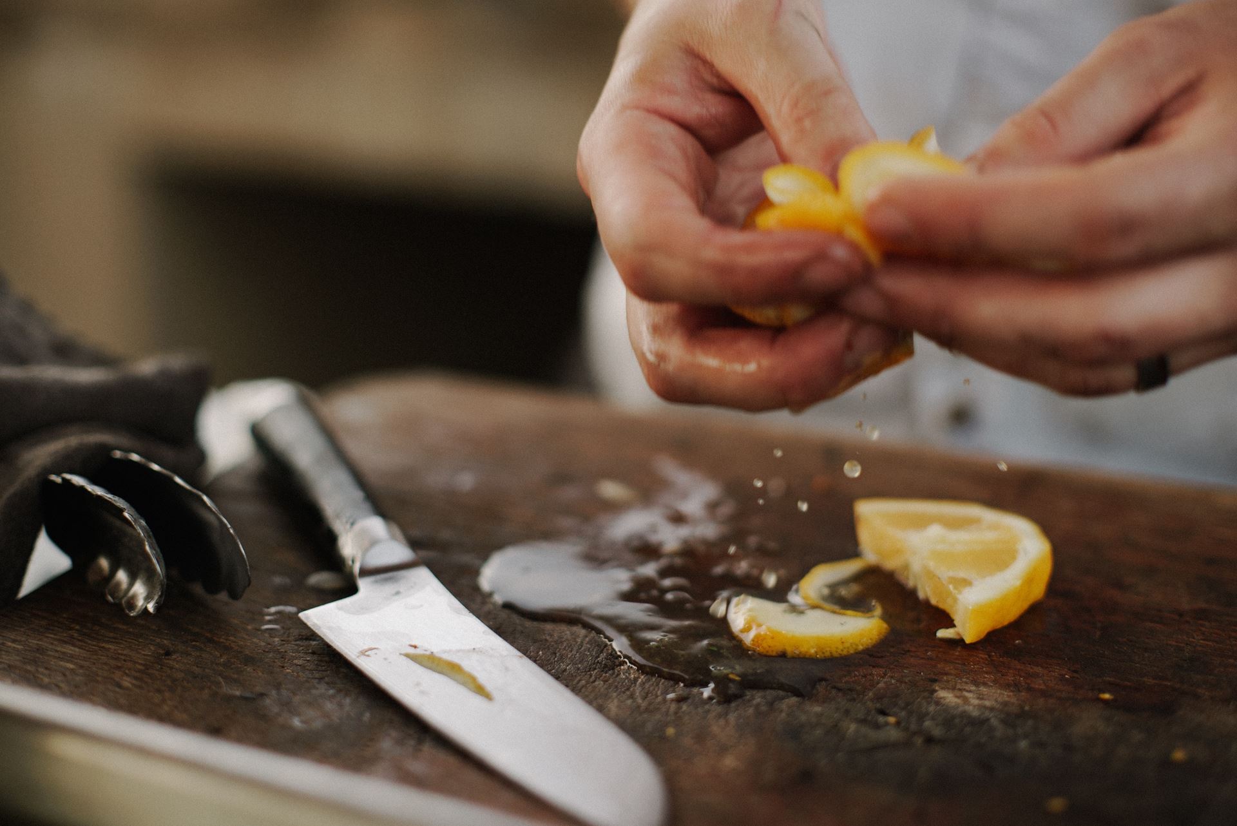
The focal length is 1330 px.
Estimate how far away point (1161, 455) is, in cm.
58.6
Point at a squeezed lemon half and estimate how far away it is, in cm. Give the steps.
Location: (839, 203)
Endpoints: (732, 307), (930, 126)
Size in the image = √((930 - 732)² + (307 - 126)²) = 268 px
Real size ≈ 6.9 cm
Depth = focal length × real size / size in the image = 1330 × 6.9 / 268 = 34.2 cm
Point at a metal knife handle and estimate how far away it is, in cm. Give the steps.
Location: (330, 488)
Endpoints: (276, 408), (390, 569)
Size in the image = √((390 - 276)² + (569 - 408)²) = 197 px
Real size ≈ 6.5 cm
Depth = focal length × real size / size in the image = 1330 × 6.5 / 197 = 43.9 cm
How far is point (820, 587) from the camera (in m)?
0.41
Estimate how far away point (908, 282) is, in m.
0.34
